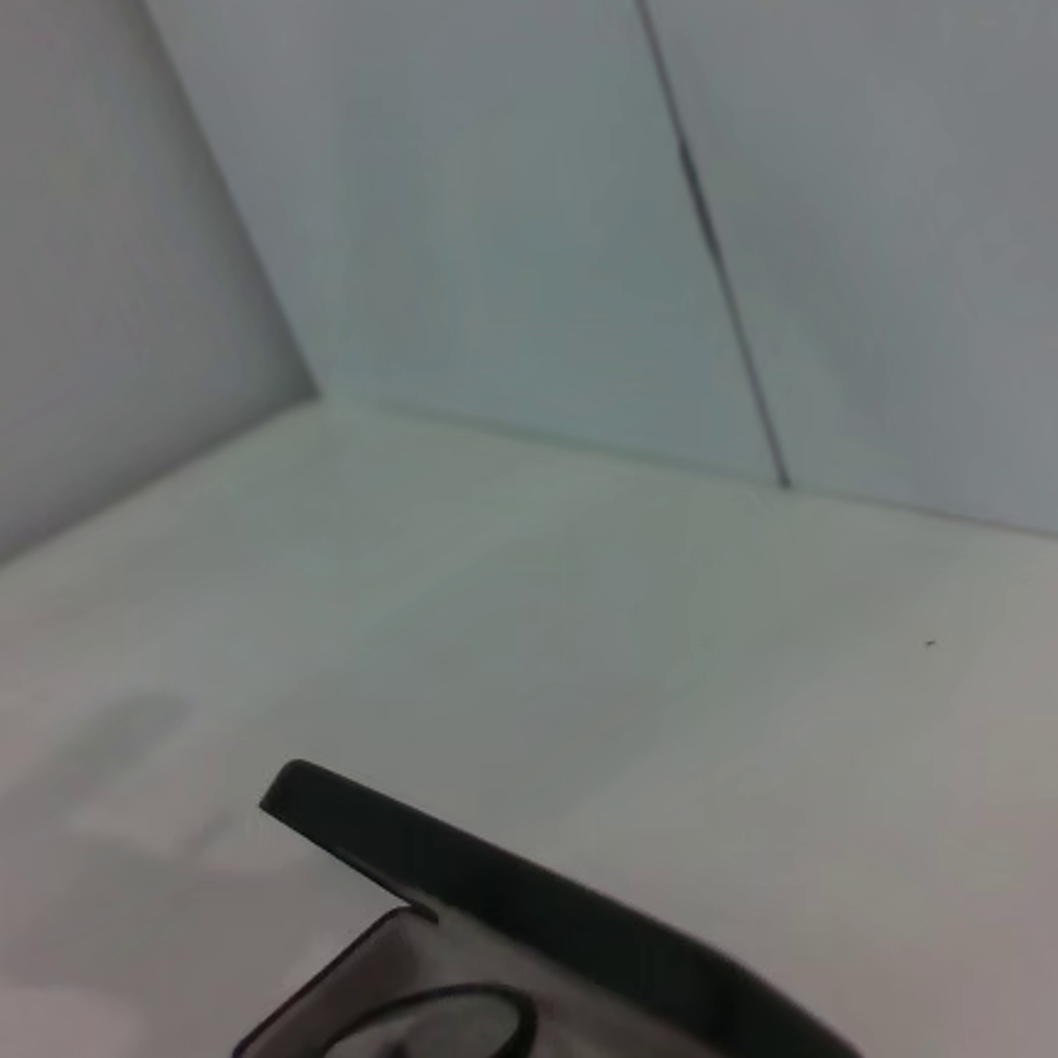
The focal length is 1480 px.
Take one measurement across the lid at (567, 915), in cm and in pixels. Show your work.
Physical size ≈ 1.7 cm
Opposite edges: (548, 955), (582, 887)
Apparent size = √((582 − 548)² + (955 − 887)²) = 76 px
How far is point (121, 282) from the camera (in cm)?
87.5
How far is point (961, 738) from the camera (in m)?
0.466
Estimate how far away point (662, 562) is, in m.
0.622
